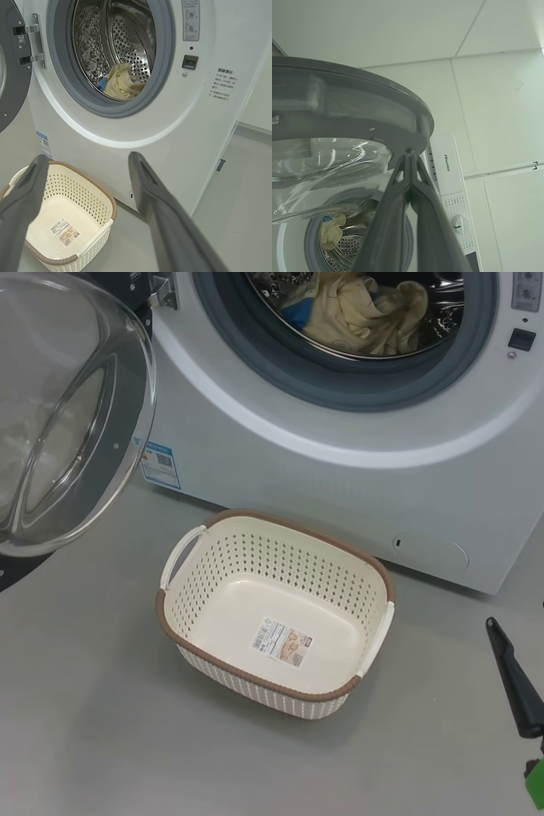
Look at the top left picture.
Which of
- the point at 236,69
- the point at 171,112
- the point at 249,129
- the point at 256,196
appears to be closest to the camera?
the point at 236,69

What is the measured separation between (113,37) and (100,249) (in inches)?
25.48

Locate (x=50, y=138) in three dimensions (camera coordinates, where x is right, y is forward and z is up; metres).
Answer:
(-0.306, 0.694, -0.008)

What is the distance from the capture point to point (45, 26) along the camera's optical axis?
0.47m

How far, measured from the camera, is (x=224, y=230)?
662 mm

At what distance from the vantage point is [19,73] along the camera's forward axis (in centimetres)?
48.6

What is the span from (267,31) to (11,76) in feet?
1.68

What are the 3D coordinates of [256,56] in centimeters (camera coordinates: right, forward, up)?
(15.8, 30.6, 10.6)

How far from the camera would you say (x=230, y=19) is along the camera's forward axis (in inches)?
11.74

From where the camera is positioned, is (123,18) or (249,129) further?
(249,129)

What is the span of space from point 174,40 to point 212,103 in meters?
0.12

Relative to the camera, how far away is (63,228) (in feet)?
1.87

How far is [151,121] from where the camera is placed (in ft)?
1.52

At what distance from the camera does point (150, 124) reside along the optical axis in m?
0.47

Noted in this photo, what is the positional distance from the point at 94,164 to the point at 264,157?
2.417 feet

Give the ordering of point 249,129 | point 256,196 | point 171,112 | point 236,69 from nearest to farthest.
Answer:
point 236,69 → point 171,112 → point 256,196 → point 249,129

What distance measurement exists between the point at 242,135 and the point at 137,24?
719mm

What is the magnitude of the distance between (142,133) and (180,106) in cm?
11.4

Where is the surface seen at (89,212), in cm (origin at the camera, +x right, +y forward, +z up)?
(-14.0, 60.9, -23.4)

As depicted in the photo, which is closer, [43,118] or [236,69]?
[236,69]

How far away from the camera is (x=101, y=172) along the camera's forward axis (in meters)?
0.63

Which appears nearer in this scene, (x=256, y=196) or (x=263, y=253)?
(x=263, y=253)

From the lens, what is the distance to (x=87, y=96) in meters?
0.55
